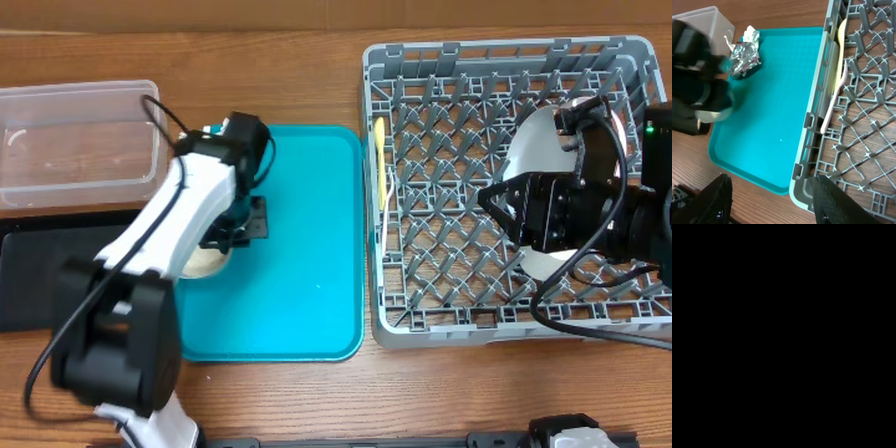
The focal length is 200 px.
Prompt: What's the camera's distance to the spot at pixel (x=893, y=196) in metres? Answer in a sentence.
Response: The spot at pixel (x=893, y=196) sits 0.36 meters from the camera.

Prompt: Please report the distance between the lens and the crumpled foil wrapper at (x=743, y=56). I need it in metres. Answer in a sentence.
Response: The depth of the crumpled foil wrapper at (x=743, y=56) is 0.55 meters.

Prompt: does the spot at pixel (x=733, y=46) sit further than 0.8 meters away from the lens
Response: no

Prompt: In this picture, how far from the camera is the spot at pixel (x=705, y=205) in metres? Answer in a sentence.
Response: Seen from the camera, the spot at pixel (x=705, y=205) lies at a depth of 0.06 meters.

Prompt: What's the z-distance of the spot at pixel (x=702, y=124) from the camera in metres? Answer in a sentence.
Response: The spot at pixel (x=702, y=124) appears at a camera distance of 0.61 meters.

